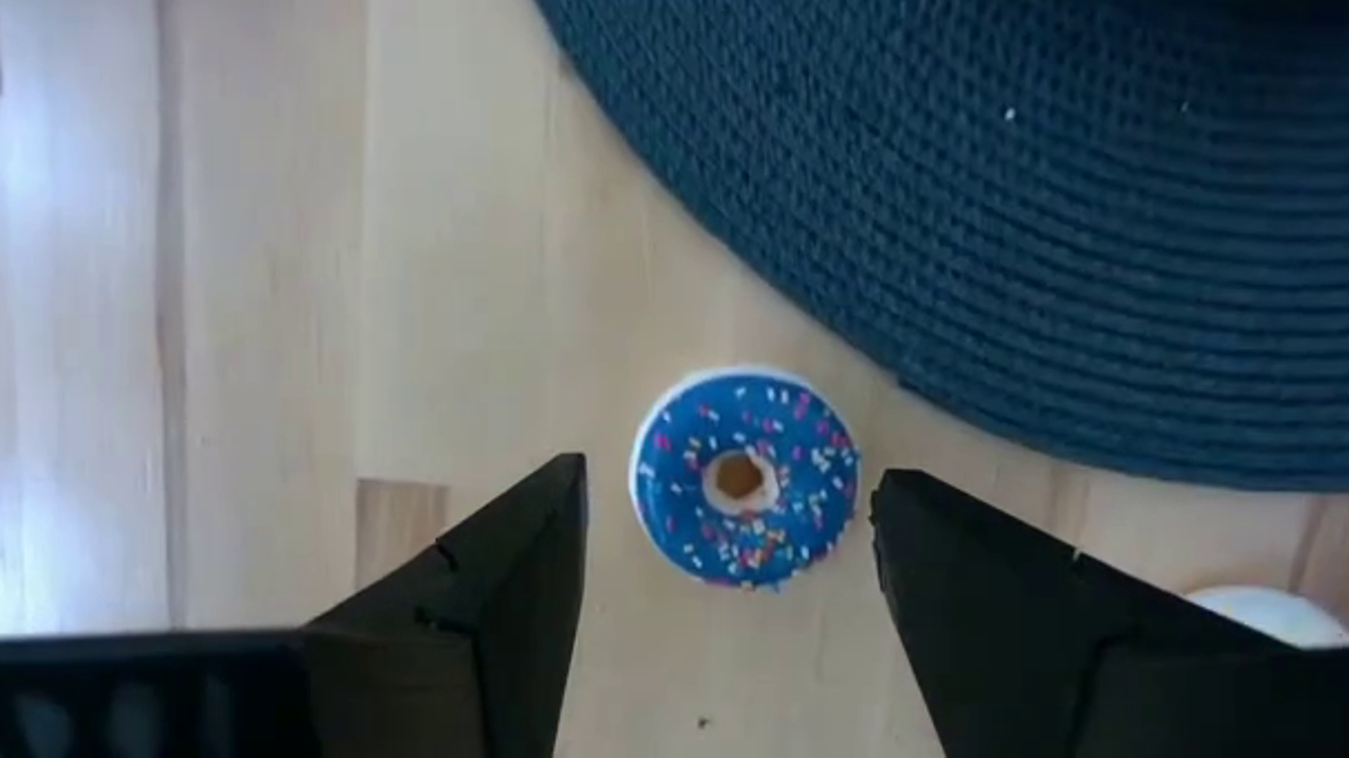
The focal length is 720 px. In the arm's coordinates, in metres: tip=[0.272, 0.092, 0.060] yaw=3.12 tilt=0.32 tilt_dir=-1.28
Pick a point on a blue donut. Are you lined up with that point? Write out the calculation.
Blue donut: pixel (738, 412)
Going straight down, the gripper lands at: (742, 452)
Error right in the picture ≈ -0.001 m
Error up in the picture ≈ 0.009 m
Picture right, in the arm's axes = (cos(yaw), sin(yaw)) = (cos(3.12), sin(3.12)) = (-1.000, 0.022)
Picture up, in the arm's axes = (-sin(yaw), cos(yaw)) = (-0.022, -1.000)
Move = error right × picture right + error up × picture up = -0.001 × (-1.000, 0.022) + 0.009 × (-0.022, -1.000) = (0.001, -0.009) m
Target = tip + move = (0.272, 0.092) + (0.001, -0.009) = (0.273, 0.083) m
Distance to move = √(0.001² + (-0.009)²) = 0.009 m
Lined up (within 0.02 m)? 0.009 < 0.02, so yes
